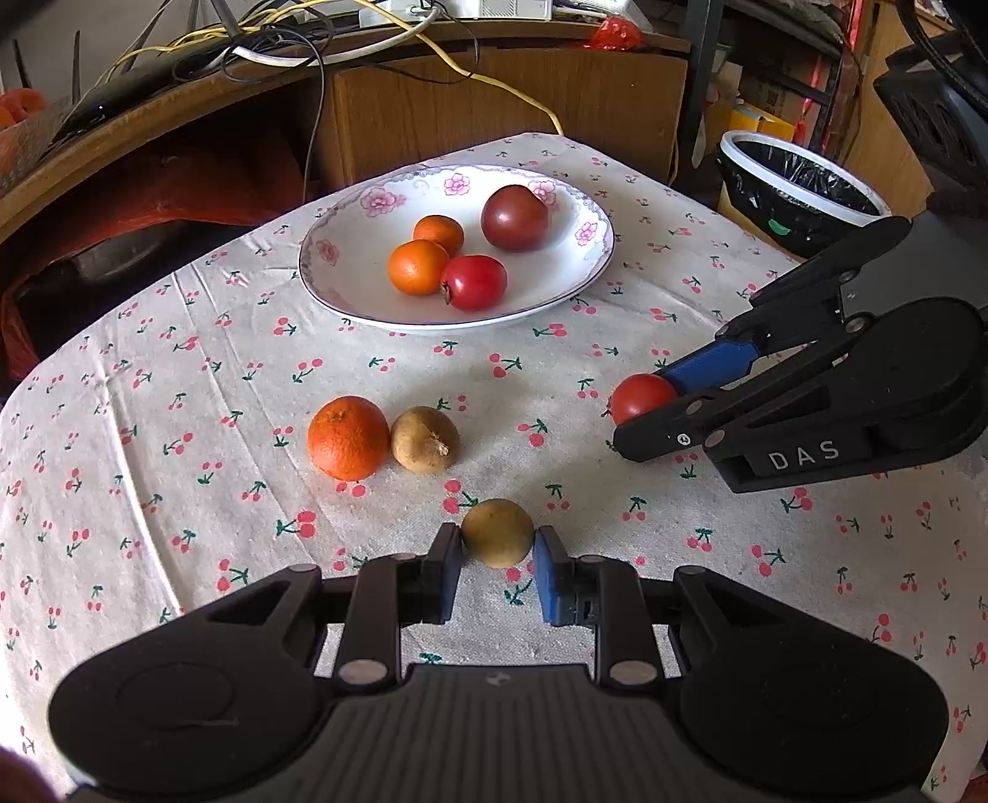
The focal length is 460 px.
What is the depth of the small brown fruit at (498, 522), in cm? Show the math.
Real size: about 2.3 cm
Endpoints: (498, 498), (498, 567)
Apparent size = 567 - 498 = 69 px
Depth = focal length * real size / apparent size = 460 * 2.3 / 69 = 15.3 cm
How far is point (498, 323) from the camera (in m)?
0.197
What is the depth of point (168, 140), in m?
0.313
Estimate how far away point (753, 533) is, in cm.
17.0
